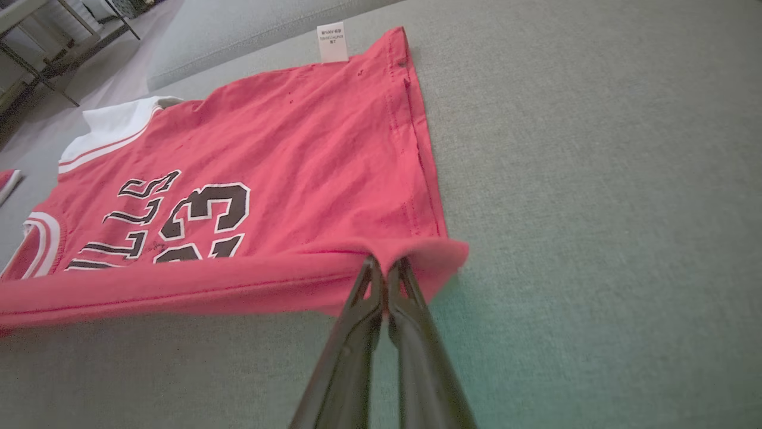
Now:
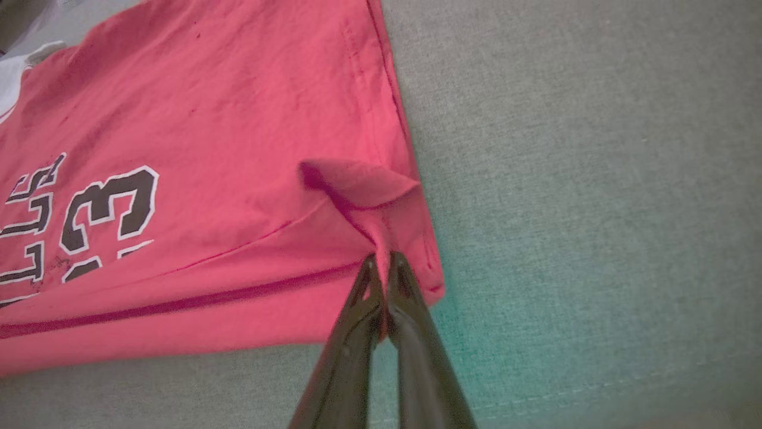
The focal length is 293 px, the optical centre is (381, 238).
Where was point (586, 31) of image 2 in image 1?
[580, 149]
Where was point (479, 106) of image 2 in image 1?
[500, 199]
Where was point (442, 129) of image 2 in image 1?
[472, 214]
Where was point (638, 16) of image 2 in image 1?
[620, 140]
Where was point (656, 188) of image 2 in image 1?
[638, 268]
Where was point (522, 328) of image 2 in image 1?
[535, 374]
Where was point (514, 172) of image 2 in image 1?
[527, 250]
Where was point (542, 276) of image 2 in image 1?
[551, 332]
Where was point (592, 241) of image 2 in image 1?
[589, 307]
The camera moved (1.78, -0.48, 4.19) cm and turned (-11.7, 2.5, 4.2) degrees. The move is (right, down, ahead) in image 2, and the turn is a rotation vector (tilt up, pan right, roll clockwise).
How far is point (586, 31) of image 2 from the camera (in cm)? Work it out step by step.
Match in image 1: (580, 149)
Lens distortion: too large to triangulate
Depth by eye: about 13.5 cm
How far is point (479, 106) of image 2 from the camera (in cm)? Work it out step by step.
Match in image 1: (500, 199)
Lens distortion: small
Corrected for the turn = (500, 199) rotated by (11.7, -2.5, -4.2) degrees = (486, 128)
Parallax in y = 128 - 106 = 22 px
Pixels from centre = 128 - 238 = -110 px
Depth = (focal length * move down - pixels from centre * move ahead) / parallax = (293 * (-0.48) - (-110) * 4.19) / 22 = (-140.64 - (-460.9)) / 22 = 320.26 / 22 = 14.6 cm
